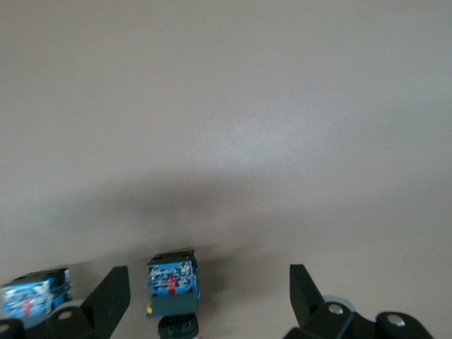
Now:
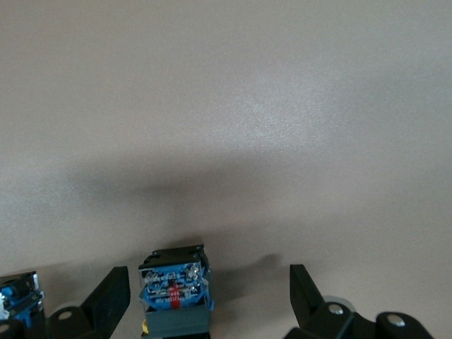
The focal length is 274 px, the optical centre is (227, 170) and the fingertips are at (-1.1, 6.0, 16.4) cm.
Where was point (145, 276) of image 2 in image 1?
[151, 271]
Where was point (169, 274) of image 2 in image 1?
[168, 269]
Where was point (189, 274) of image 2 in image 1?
[182, 270]
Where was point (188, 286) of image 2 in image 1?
[181, 278]
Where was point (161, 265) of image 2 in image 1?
[163, 263]
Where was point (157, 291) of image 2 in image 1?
[159, 281]
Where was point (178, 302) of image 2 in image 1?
[174, 290]
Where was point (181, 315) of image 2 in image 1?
[176, 300]
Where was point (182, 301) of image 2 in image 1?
[177, 289]
